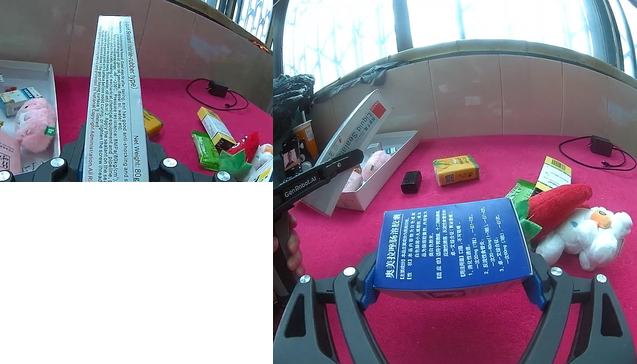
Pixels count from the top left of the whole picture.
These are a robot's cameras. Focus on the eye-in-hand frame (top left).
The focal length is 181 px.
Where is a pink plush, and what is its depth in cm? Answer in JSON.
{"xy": [36, 125], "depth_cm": 19.2}
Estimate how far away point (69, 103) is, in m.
0.345
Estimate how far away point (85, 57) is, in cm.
45.9
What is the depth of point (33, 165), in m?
0.190
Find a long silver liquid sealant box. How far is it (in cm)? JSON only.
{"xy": [114, 100], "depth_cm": 9.3}
